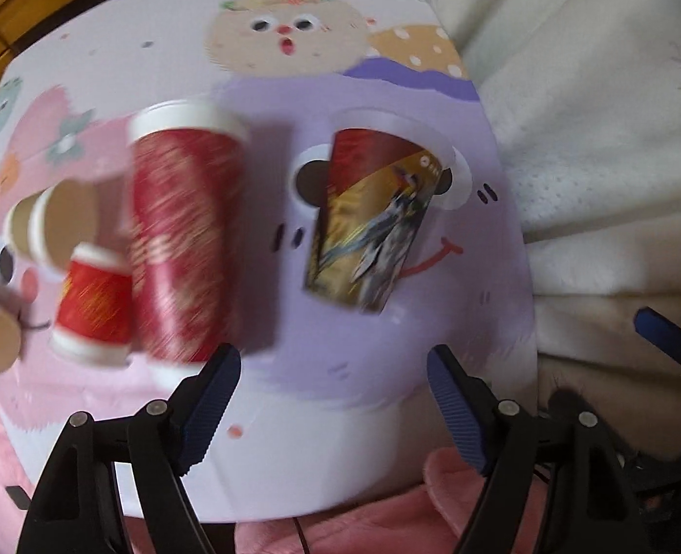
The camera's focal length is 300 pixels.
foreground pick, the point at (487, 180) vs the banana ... banana not visible
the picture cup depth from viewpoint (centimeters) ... 17.5
